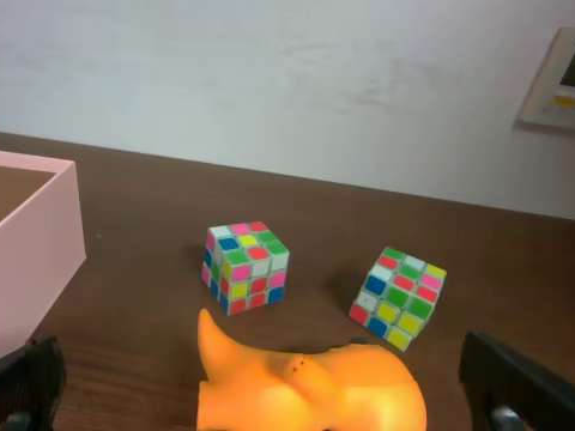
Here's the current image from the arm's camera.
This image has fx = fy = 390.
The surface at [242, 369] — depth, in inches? The surface at [242, 369] sits about 8.7 in away.
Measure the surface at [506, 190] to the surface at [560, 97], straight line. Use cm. Around 14.9 cm.
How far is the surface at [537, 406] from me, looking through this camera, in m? It's 0.074 m away.
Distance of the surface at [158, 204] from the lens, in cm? Its depth is about 47.5 cm.
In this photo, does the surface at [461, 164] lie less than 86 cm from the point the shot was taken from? yep
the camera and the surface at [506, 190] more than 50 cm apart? yep
